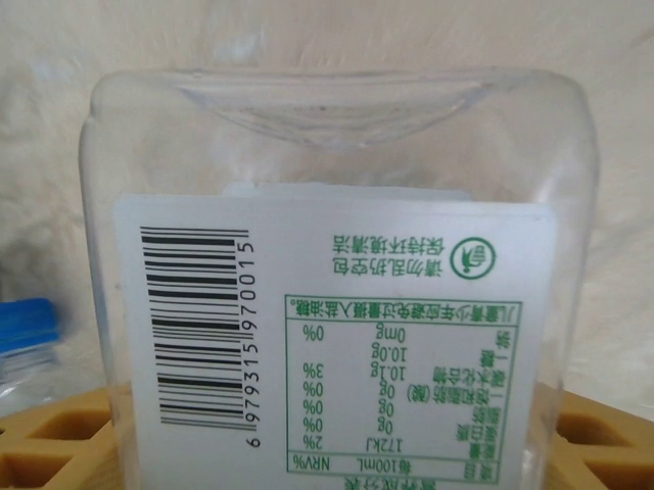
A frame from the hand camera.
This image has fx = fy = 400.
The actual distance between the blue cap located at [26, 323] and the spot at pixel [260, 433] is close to 5 inches.
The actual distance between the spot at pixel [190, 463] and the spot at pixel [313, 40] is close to 5 inches.
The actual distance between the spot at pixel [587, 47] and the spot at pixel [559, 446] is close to 5 inches.
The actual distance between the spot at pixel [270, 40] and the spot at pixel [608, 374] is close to 7 inches.
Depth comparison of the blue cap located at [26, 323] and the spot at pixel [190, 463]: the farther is the blue cap located at [26, 323].
